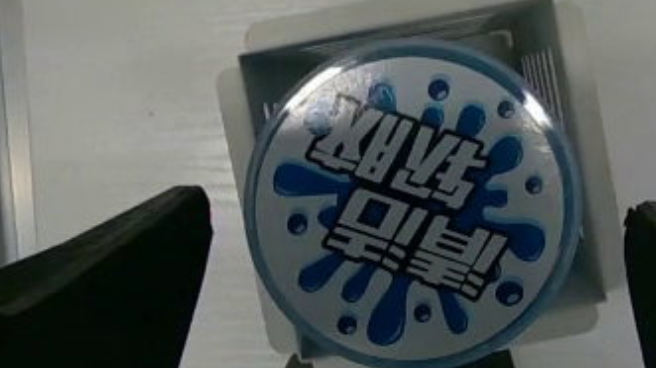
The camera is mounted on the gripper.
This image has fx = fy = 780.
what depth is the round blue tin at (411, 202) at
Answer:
14.7 cm
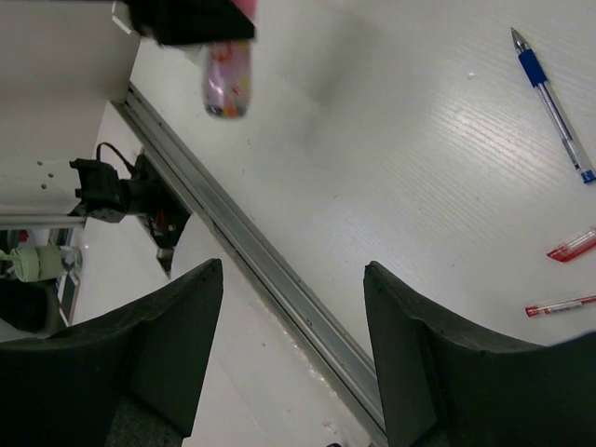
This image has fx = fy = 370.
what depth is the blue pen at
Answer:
28.1 cm
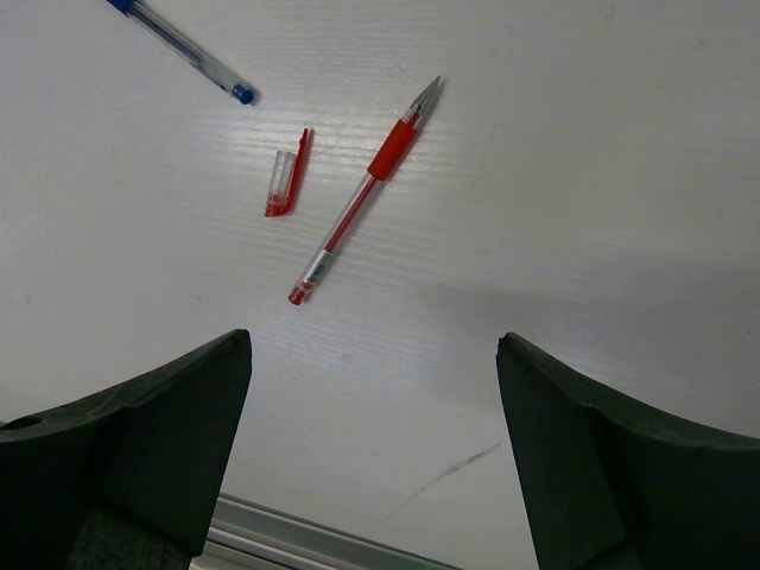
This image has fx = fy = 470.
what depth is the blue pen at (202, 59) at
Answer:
24.3 cm
